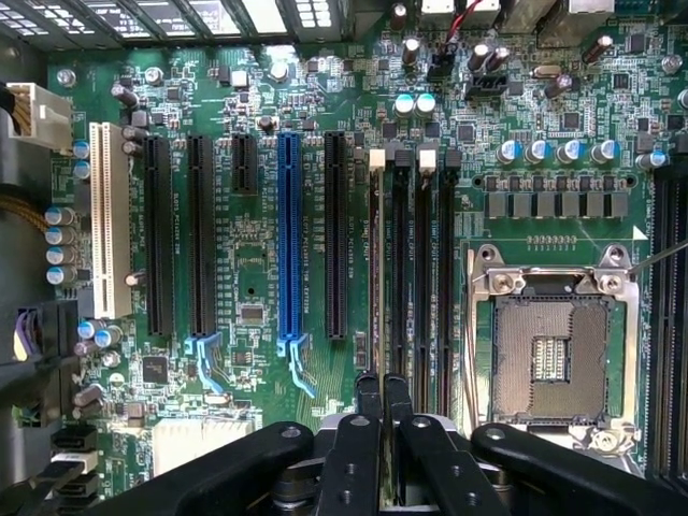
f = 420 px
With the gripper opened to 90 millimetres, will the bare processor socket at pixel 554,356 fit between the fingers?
Yes
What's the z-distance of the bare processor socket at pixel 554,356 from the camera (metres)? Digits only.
0.188
